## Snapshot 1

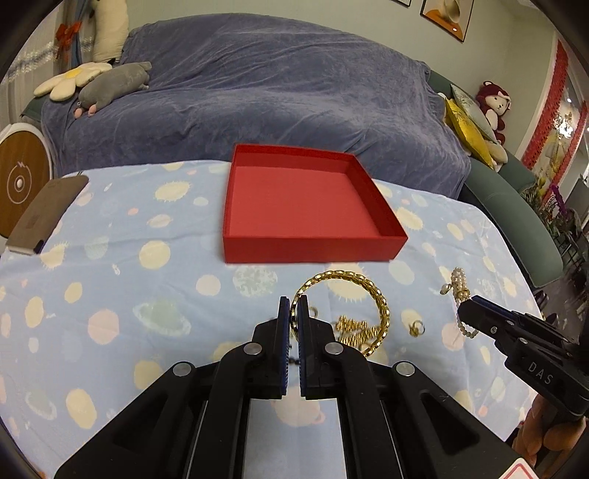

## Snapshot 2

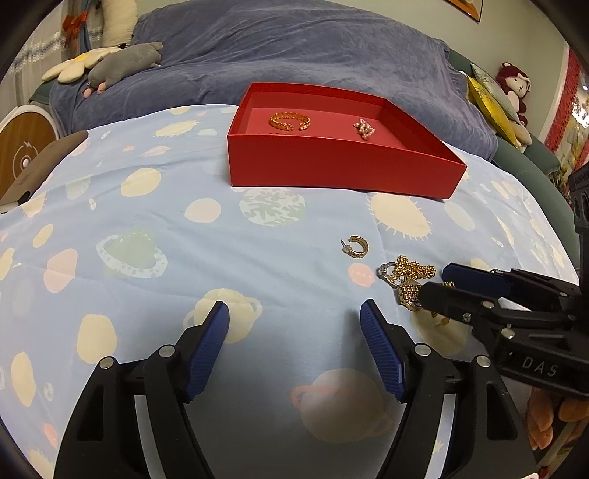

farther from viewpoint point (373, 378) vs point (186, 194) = Point (186, 194).
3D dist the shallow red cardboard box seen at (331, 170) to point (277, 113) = 186 millimeters.
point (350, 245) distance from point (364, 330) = 69 millimeters.
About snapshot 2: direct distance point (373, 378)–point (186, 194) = 195 millimeters.
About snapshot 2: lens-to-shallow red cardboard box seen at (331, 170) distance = 187 millimeters.
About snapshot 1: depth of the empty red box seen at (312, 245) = 269 millimeters.
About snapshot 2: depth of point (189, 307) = 119 millimeters.
